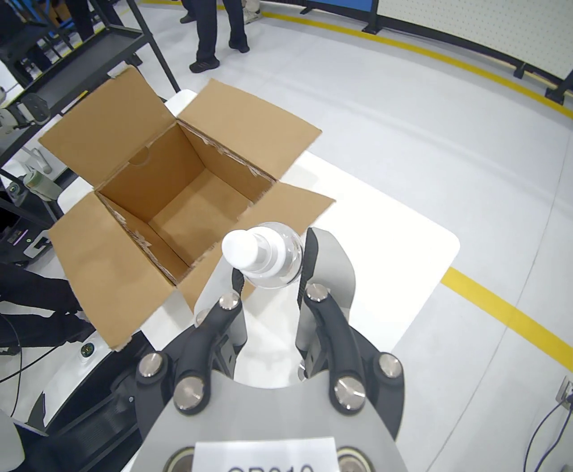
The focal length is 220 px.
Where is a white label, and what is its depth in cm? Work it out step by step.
Location: (265, 456)
Edges: (194, 454), (336, 454)
Apparent span = 336 − 194 = 142 px
True span ≈ 3.3 cm
Distance from the camera = focal length × true span / apparent span = 220 × 3.3 / 142 = 5.1 cm
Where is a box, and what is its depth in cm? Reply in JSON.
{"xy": [112, 267], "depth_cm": 33.6}
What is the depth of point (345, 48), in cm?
174.9
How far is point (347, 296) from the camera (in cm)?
8.8
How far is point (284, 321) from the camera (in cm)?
42.8
